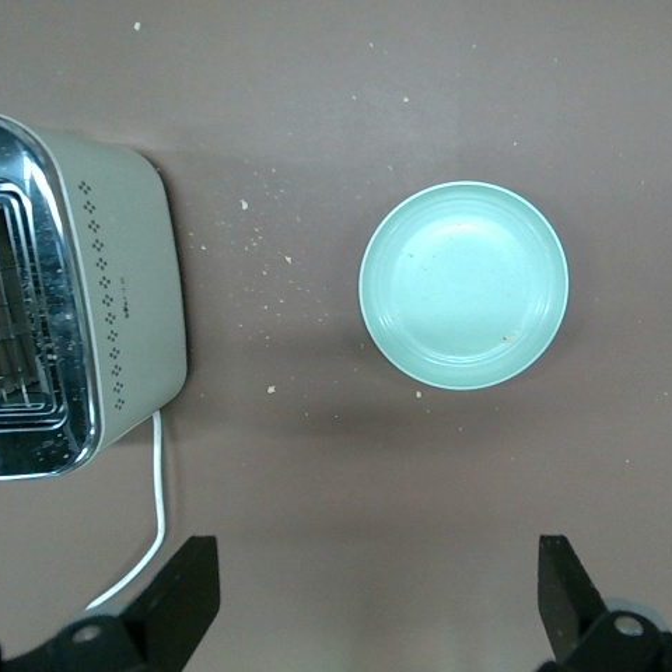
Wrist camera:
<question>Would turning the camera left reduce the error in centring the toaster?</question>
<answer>yes</answer>
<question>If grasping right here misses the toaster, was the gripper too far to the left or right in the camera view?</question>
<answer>right</answer>
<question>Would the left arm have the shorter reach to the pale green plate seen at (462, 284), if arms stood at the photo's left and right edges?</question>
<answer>no</answer>
